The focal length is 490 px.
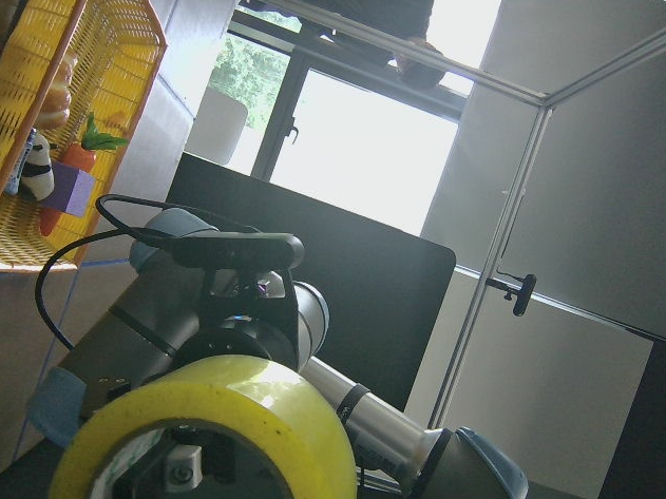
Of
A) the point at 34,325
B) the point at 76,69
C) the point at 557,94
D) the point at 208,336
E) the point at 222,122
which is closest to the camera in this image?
the point at 208,336

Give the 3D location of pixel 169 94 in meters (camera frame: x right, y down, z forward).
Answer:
(-0.364, -0.346, 1.097)

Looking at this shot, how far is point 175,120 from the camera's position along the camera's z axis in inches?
47.39

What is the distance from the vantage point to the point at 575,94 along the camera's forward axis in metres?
1.276

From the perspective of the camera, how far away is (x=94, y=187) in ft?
2.518

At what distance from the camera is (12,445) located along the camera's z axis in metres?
0.911

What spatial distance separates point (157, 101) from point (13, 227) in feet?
1.561

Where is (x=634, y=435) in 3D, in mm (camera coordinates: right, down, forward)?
(1672, 1030, 2695)

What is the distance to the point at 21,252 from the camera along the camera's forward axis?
0.639 metres

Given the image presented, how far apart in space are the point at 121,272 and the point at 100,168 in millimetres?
488

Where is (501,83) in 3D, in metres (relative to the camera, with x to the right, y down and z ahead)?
(0.476, -0.467, 1.384)

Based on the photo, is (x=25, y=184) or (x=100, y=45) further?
(x=100, y=45)

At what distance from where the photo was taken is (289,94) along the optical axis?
9.224 feet

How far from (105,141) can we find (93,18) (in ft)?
0.556

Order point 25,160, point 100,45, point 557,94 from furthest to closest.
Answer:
point 557,94 > point 100,45 > point 25,160

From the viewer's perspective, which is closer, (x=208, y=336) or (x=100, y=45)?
(x=208, y=336)

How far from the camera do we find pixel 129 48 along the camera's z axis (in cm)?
77.3

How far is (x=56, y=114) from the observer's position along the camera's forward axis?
1.938ft

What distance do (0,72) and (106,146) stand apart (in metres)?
0.223

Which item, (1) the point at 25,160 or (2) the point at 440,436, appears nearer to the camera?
(1) the point at 25,160

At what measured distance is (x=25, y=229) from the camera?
69.1 cm

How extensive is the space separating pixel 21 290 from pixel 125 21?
0.435 meters

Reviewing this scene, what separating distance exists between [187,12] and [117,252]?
0.546 metres
